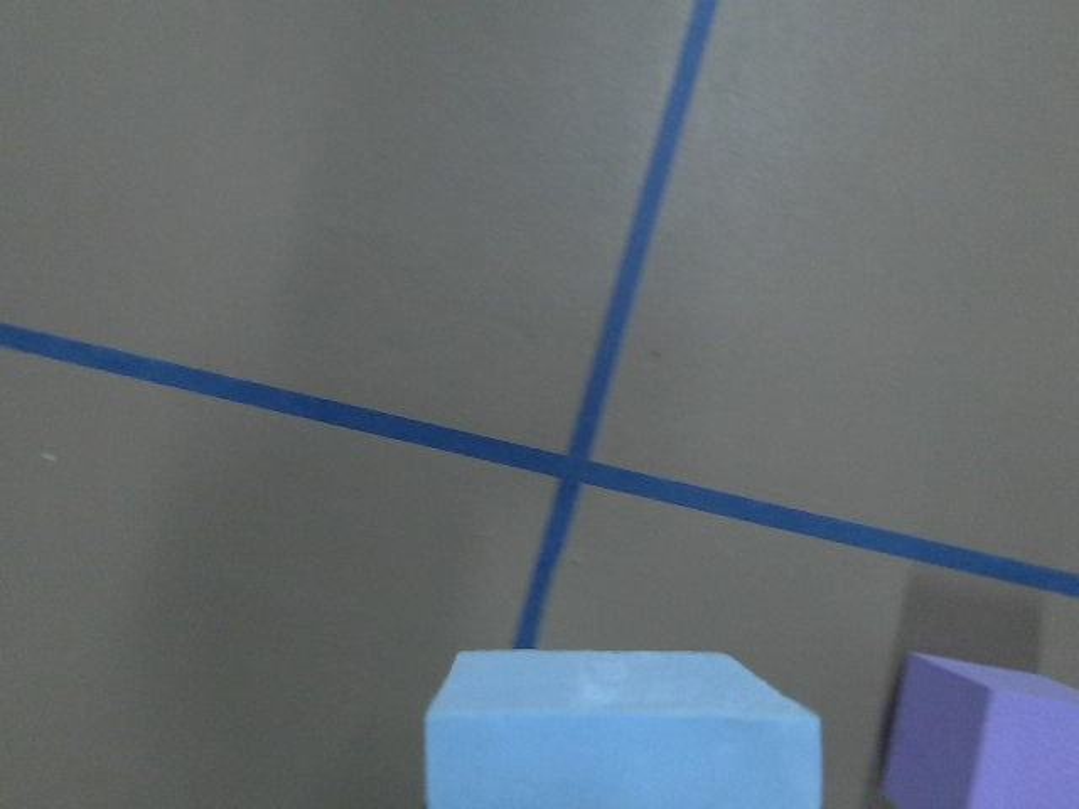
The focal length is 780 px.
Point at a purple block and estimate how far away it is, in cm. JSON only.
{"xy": [983, 733], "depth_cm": 28.0}
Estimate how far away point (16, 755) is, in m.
0.314
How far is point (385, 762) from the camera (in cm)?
31.9
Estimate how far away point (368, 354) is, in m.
0.332
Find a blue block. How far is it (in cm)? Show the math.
Location: (530, 728)
Edges: (427, 729), (818, 729)
Size in the image = 818 − 427 = 391 px
Physical size ≈ 6.3 cm
Distance = focal length × physical size / size in the image = 780 × 6.3 / 391 = 12.6 cm
